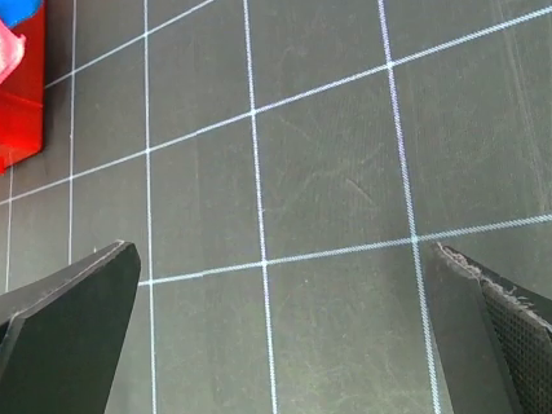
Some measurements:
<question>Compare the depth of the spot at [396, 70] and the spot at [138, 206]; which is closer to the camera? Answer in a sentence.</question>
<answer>The spot at [396, 70] is nearer.</answer>
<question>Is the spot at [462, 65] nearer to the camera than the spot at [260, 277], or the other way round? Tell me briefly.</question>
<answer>The spot at [462, 65], by the look of it.</answer>
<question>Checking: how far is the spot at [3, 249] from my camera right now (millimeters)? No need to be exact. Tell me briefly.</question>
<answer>Close to 528 mm.</answer>
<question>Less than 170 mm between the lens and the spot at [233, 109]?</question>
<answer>nope</answer>
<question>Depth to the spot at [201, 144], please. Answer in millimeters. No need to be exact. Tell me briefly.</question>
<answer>Around 388 mm.</answer>
